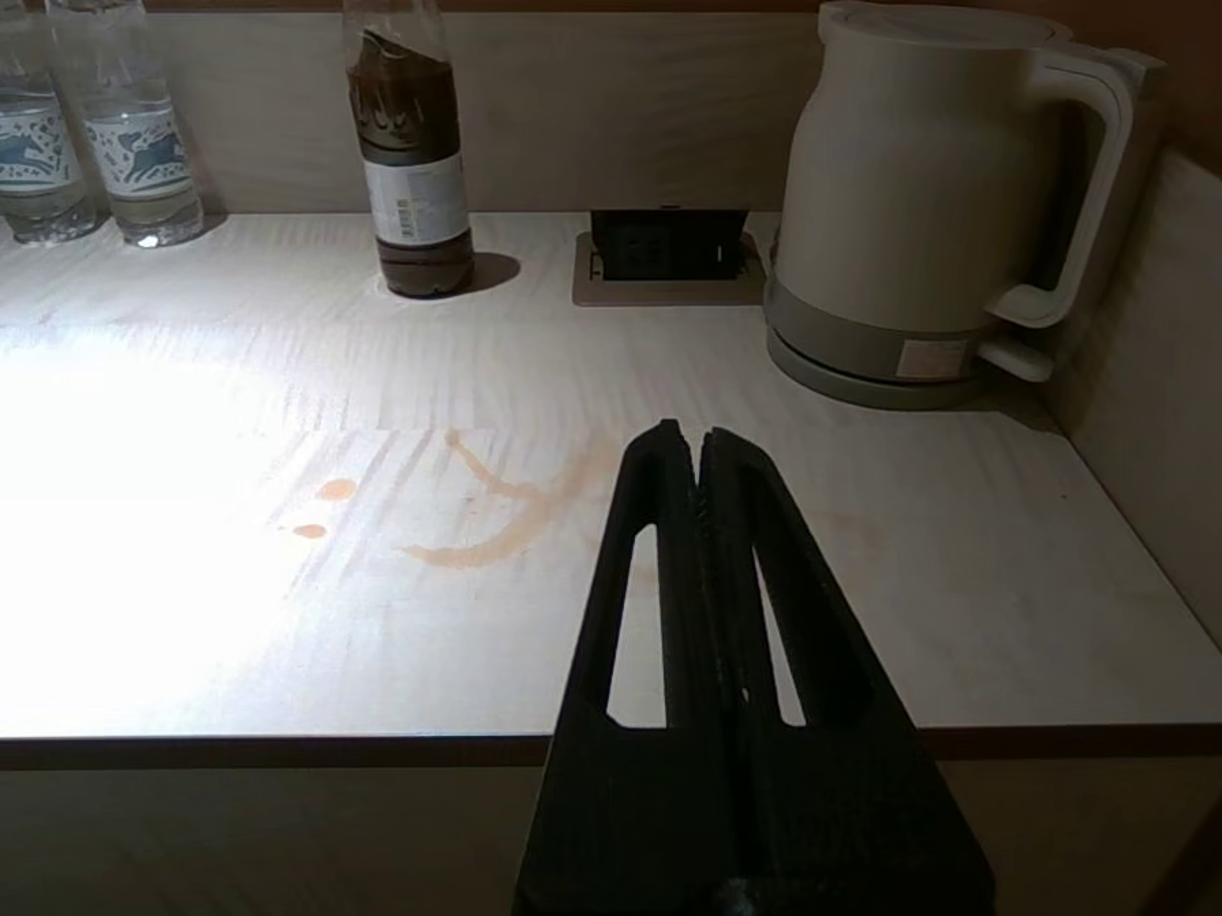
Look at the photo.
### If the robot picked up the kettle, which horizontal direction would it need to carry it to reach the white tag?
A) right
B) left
B

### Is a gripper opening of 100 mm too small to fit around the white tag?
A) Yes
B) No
B

